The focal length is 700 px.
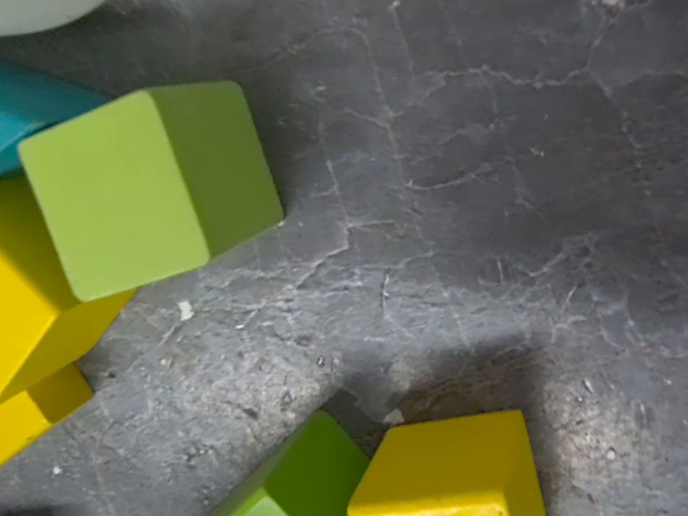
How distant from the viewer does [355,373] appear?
157mm

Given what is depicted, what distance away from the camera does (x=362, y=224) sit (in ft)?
0.48

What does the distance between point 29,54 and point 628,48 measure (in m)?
0.13

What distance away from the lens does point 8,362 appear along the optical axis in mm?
149

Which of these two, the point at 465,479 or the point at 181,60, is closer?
the point at 465,479

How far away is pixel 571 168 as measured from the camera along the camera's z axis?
0.13 meters

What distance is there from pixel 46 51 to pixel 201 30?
0.123 feet

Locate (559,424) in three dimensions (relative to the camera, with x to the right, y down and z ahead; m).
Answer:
(0.046, 0.032, 0.143)

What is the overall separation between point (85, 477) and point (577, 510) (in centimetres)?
12.3

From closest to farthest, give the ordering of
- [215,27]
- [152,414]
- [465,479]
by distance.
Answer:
1. [465,479]
2. [215,27]
3. [152,414]

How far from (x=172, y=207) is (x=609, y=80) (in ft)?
0.27

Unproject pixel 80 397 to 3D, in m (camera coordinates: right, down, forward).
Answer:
(-0.061, 0.030, 0.180)

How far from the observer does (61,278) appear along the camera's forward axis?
14.7cm

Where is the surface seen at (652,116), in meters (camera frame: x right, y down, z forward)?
(0.058, -0.025, 0.121)

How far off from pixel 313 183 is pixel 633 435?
83 millimetres

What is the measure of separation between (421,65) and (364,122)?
0.02 m

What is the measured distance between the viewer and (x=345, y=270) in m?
0.15

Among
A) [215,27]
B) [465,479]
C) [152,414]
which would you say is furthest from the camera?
[152,414]

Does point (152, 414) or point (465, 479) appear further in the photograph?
point (152, 414)

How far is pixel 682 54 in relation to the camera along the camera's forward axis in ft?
0.38

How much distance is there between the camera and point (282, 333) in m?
0.16

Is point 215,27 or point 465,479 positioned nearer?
point 465,479

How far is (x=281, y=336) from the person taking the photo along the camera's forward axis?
0.16 meters
